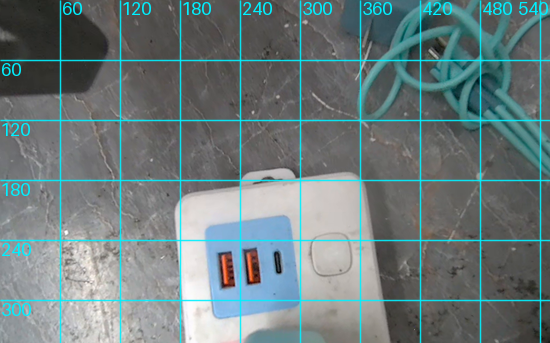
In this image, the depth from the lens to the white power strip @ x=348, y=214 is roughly 147mm.
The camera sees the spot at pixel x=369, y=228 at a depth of 146mm.
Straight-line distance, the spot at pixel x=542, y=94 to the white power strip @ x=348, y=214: 131mm.
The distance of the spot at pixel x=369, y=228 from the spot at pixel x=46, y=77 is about 113mm.
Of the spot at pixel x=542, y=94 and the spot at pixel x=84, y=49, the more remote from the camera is the spot at pixel x=542, y=94.
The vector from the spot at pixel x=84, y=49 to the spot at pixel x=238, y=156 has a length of 105mm.
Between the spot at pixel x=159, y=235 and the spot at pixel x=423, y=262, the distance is 126mm.
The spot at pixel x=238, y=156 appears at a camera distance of 185mm.
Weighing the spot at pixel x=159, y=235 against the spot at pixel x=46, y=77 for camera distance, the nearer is the spot at pixel x=46, y=77.
